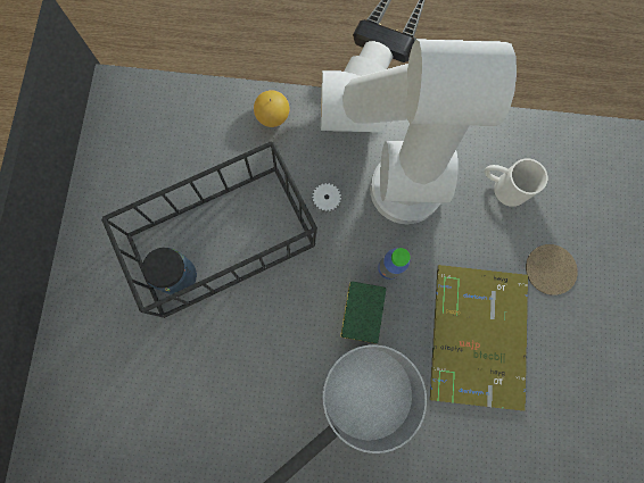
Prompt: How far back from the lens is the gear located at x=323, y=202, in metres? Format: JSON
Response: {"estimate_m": 0.994}

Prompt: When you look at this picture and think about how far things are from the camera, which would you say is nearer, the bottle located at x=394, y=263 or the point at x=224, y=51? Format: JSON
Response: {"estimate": "bottle located at x=394, y=263"}

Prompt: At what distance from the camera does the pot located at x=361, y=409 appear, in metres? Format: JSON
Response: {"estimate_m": 0.937}

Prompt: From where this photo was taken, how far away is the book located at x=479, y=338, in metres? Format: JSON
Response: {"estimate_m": 0.966}

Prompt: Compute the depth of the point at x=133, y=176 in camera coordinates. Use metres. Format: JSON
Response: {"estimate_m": 1.015}

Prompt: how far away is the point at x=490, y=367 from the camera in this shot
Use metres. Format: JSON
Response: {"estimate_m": 0.956}

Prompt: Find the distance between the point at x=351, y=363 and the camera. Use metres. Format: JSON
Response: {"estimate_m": 0.954}

